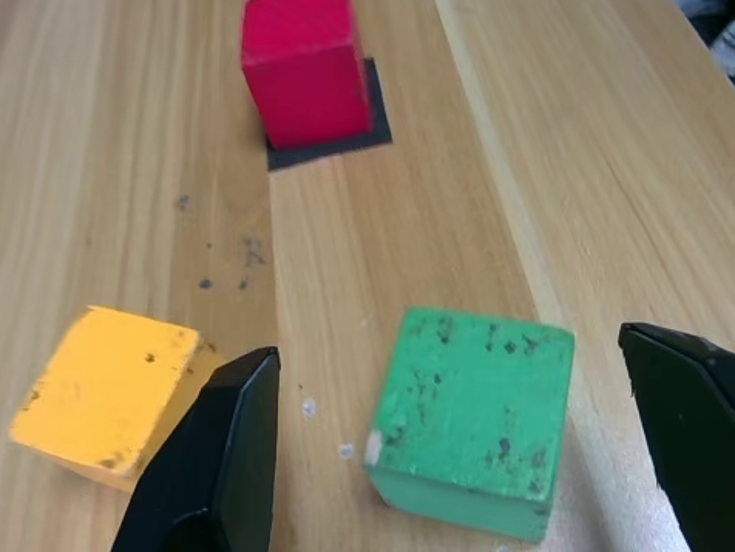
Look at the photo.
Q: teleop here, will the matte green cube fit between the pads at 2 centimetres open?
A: no
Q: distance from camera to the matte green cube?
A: 12.8 centimetres
